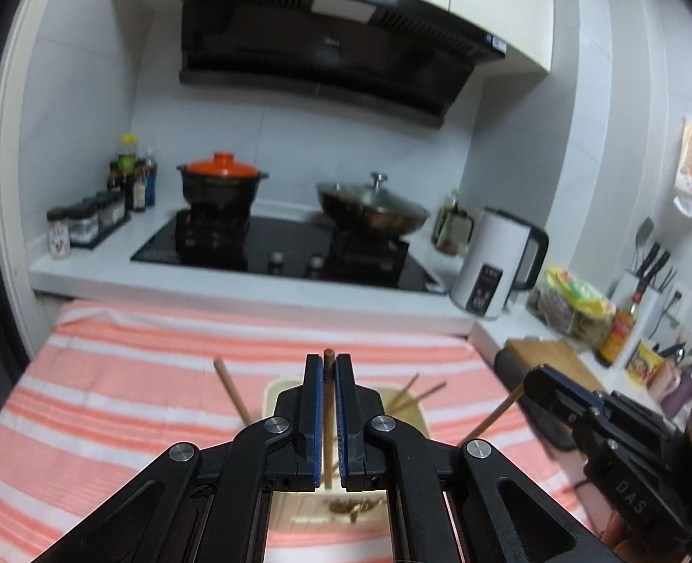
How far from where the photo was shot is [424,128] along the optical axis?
102.3cm

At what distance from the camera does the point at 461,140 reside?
1.065 meters

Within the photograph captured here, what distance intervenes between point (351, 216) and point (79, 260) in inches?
25.81

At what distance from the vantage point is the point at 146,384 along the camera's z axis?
0.357 m

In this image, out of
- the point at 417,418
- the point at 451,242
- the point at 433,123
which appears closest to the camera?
the point at 417,418

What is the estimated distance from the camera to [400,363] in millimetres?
555

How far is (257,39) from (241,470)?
3.131 ft

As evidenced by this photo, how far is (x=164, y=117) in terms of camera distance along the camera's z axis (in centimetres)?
80.6

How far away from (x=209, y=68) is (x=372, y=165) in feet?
2.149

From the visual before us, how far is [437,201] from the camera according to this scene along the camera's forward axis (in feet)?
3.815

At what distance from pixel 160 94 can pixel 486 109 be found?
1186mm

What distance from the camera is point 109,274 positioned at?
478 millimetres

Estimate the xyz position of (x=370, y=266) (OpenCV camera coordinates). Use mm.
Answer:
(63, -40, 805)

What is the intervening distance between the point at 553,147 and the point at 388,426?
0.937 meters

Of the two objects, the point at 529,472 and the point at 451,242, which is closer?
the point at 529,472

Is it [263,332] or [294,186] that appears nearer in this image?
[263,332]

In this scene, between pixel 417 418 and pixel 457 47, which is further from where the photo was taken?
pixel 457 47

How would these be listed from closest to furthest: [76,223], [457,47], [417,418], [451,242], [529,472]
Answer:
[417,418]
[529,472]
[76,223]
[457,47]
[451,242]

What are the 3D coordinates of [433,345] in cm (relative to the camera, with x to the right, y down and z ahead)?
(18.8, 13.5, 63.2)

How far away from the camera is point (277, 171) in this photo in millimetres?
997

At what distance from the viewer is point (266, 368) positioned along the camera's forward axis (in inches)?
18.29

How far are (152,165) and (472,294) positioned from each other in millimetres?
1028

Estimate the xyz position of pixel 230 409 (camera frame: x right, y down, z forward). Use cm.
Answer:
(-15.6, 17.6, 37.3)
